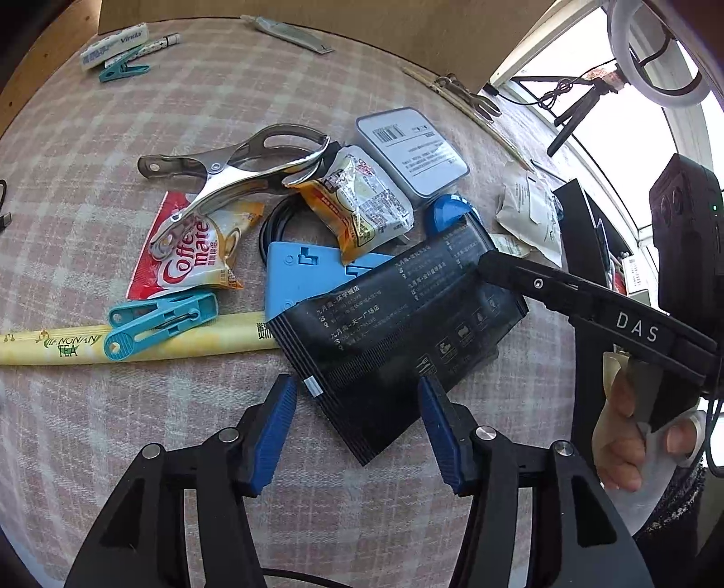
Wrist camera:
* **the spot at <495, 206> distance from lens:** 21.1 cm
* **the spot at <419, 373> z-depth:** 13.1 cm
* **farther target (the spot at <469, 307>, the spot at <147, 342>):** the spot at <469, 307>
* **the spot at <361, 315> z-depth:** 12.6 cm
* **depth at the spot at <398, 394>:** 12.6 cm
* **the spot at <283, 365> z-depth:** 12.2 cm
* **the spot at <147, 342> → the spot at <495, 206> length:** 26.2 cm
